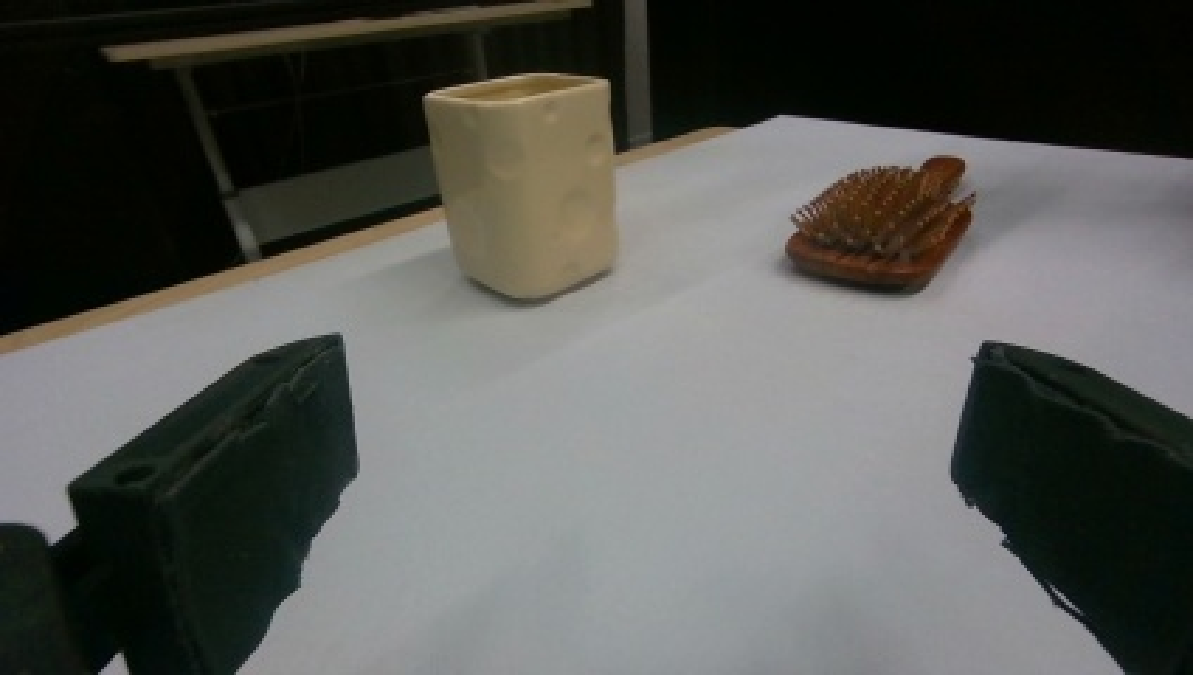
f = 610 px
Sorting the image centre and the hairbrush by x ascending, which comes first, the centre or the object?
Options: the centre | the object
the centre
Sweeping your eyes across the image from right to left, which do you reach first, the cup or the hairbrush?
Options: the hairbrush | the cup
the hairbrush
